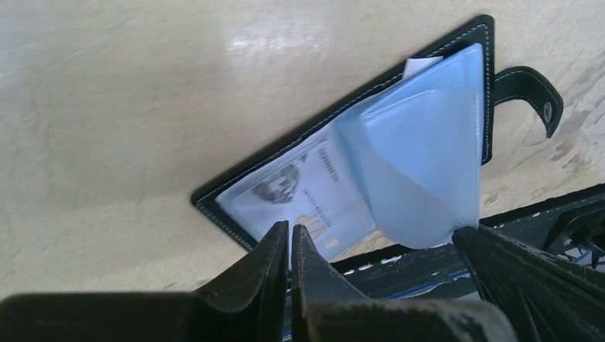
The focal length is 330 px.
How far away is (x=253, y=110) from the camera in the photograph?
0.452ft

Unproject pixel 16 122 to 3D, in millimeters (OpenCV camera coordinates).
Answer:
(-94, -16, 110)

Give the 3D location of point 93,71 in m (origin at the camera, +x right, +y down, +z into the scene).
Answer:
(-0.068, -0.032, 0.109)

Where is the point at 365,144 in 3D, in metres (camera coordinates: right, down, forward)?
(0.030, -0.012, 0.157)

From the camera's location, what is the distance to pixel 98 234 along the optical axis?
149 mm

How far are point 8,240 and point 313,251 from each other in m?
0.126

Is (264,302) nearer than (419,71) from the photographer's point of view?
Yes

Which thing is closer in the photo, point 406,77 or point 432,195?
point 406,77

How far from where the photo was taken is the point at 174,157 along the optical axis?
138 millimetres

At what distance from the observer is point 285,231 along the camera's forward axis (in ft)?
0.427

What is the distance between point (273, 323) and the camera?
0.287 feet

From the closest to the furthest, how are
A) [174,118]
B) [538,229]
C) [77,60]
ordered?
[77,60] → [174,118] → [538,229]

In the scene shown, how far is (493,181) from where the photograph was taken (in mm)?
245

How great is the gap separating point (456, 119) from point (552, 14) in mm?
75

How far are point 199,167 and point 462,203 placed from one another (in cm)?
13.4

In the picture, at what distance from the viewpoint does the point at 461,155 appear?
16.4 cm

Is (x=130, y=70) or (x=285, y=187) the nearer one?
(x=130, y=70)

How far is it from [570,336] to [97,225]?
0.203 meters

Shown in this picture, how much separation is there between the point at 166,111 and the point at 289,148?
0.054 m

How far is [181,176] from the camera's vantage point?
0.478 feet

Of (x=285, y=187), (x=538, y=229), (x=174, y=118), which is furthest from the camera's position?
(x=538, y=229)

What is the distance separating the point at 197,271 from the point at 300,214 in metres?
0.068

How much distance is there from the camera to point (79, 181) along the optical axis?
0.427 feet
